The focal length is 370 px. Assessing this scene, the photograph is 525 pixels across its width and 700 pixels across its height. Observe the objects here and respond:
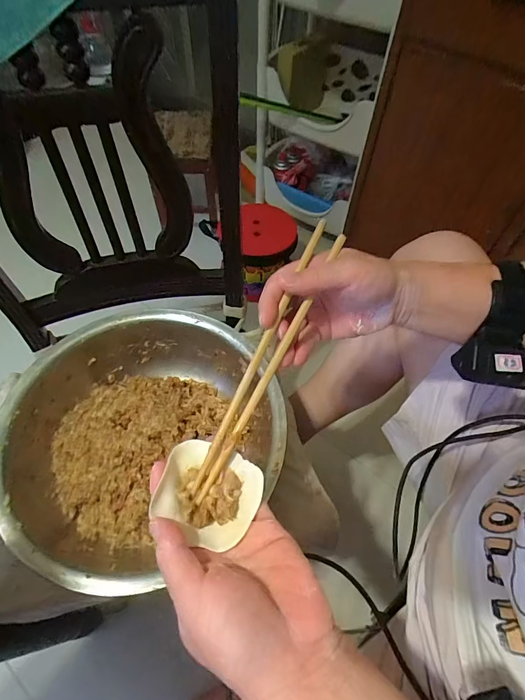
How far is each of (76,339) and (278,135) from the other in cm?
125.2

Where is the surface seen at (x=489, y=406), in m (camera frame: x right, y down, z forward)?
(0.255, 0.063, 0.416)

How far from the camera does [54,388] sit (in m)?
0.497

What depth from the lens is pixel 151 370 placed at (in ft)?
1.926

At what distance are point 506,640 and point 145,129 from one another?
0.593 meters

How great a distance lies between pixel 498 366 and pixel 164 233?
47.7cm

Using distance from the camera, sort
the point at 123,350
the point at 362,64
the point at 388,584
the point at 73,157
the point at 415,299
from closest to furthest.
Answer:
the point at 415,299 → the point at 73,157 → the point at 123,350 → the point at 388,584 → the point at 362,64

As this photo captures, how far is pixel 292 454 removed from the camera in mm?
539

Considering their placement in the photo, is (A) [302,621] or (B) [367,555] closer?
(A) [302,621]

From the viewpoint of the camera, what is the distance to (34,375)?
473 millimetres

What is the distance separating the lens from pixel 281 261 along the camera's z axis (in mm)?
1156

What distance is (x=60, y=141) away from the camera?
450 mm

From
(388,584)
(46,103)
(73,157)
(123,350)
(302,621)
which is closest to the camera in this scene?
(302,621)

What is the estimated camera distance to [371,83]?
1.152 metres

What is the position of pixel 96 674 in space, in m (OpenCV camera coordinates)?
(-0.357, 0.699, 0.798)

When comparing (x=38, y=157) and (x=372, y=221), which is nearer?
(x=38, y=157)

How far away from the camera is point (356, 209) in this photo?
1.165 meters

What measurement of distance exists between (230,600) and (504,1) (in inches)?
34.28

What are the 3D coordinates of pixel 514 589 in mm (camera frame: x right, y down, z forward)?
(159, 151, 233)

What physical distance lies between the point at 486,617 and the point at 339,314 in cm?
24.4

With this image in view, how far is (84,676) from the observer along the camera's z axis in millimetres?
787

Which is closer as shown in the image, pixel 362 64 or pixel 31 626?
pixel 31 626

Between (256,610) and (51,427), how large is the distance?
0.424 metres
